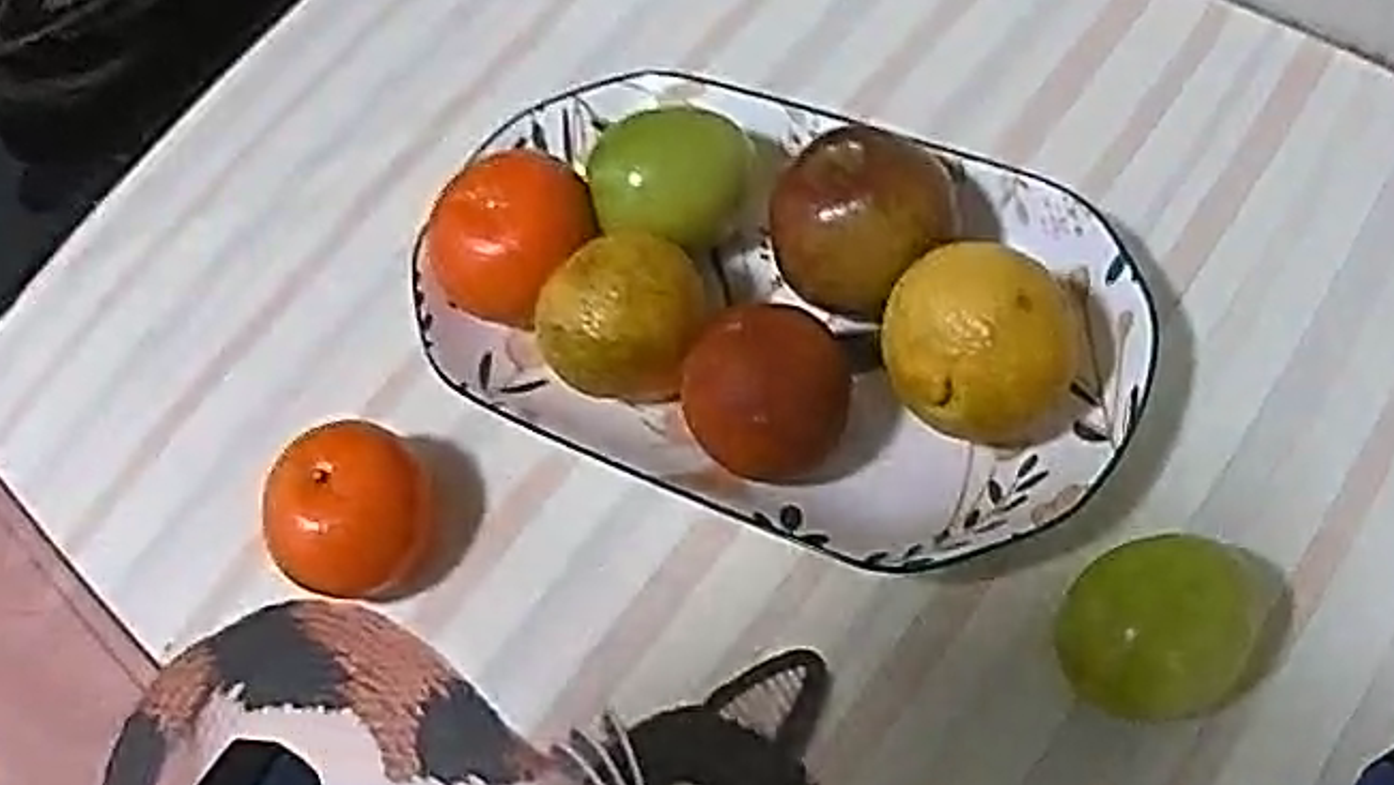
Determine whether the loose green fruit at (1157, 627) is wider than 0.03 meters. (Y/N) Y
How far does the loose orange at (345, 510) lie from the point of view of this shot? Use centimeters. 41.7
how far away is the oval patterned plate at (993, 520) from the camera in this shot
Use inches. 16.2
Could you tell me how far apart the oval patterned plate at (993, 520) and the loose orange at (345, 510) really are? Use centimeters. 21.1
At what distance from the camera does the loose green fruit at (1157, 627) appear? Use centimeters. 35.9
